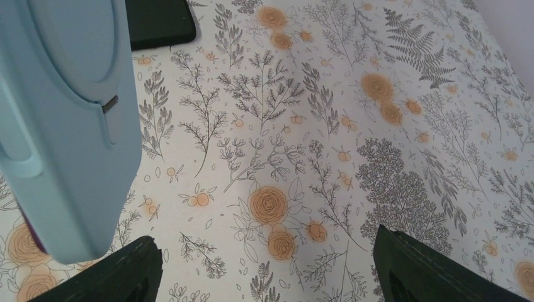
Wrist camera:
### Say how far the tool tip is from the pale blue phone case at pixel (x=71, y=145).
7.0 cm

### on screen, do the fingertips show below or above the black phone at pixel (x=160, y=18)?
below

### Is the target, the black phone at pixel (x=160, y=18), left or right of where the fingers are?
left

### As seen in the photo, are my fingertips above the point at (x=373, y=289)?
yes

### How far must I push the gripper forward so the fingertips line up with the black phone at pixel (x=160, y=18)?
28.9 cm

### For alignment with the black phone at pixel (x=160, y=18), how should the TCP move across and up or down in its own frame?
14.1 cm to the left / 8.0 cm up

